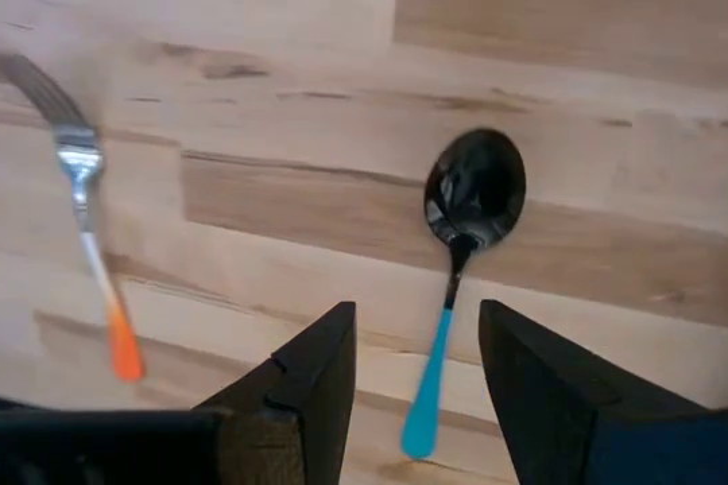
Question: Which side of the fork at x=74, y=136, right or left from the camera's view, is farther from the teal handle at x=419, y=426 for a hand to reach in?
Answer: left

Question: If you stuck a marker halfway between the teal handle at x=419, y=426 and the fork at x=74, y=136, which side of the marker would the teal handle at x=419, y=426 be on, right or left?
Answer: right

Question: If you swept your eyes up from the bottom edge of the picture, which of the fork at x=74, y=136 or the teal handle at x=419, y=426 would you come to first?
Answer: the teal handle

